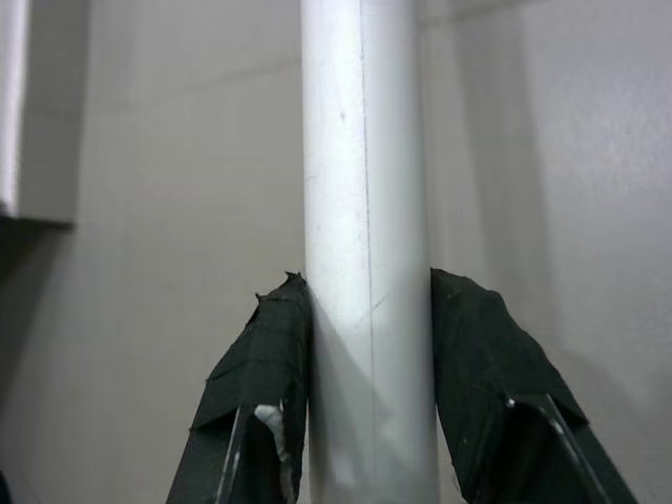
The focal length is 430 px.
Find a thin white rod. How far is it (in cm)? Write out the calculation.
Pixel: (368, 263)
Opposite edges: (305, 253), (426, 250)
Span in the image = √((426 - 305)² + (253 - 250)²) = 121 px
Actual span ≈ 2.6 cm
Distance from the camera = focal length · actual span / span in the image = 430 · 2.6 / 121 = 9.2 cm
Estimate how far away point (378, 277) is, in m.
0.085
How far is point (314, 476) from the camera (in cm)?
8.5
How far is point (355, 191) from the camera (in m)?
0.088
